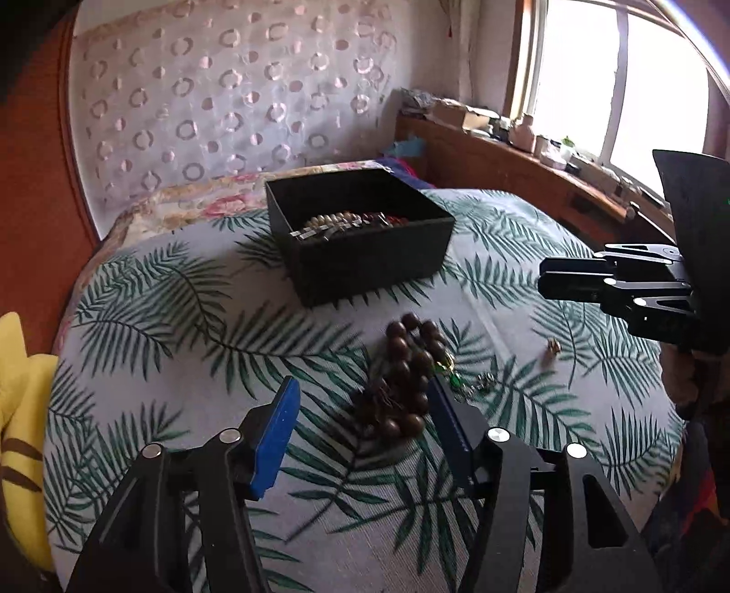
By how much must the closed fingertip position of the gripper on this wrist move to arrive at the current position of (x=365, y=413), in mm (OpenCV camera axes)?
(1, 20, 12)

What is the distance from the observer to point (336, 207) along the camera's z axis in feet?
0.913

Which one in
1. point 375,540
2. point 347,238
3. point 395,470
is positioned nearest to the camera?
point 375,540

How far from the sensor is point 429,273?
9.39 inches

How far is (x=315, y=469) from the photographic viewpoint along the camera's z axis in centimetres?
12.5

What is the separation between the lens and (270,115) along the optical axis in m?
1.503

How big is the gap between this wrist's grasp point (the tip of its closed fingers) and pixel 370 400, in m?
0.018

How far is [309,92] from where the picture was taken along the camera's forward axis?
1492 mm

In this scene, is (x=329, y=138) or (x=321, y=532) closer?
(x=321, y=532)

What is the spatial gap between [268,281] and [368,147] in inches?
84.23

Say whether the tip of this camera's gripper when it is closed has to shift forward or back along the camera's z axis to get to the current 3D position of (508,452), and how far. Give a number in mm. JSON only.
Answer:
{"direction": "back", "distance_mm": 66}

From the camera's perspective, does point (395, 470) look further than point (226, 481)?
Yes

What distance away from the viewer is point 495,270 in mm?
258

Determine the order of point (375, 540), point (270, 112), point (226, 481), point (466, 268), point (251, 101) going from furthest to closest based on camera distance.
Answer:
point (270, 112) > point (251, 101) > point (466, 268) > point (375, 540) > point (226, 481)

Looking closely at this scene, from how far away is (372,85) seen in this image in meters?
1.595

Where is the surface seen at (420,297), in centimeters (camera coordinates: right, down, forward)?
(4.4, -1.0, 22.0)

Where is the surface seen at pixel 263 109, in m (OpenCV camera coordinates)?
(-0.684, -1.364, 1.457)

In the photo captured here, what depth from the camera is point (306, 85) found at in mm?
1444

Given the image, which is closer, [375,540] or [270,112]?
[375,540]

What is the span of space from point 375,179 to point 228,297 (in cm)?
19.1

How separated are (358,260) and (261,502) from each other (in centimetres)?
16.0

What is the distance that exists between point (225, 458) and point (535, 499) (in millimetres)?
158

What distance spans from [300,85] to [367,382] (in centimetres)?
207.7

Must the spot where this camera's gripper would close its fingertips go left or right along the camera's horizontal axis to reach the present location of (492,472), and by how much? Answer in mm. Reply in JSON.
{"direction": "right", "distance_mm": 35}

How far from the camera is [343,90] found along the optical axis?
61.04 inches

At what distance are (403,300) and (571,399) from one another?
0.506 ft

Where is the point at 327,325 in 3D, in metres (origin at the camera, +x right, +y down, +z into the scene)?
(-0.026, 0.010, 0.194)
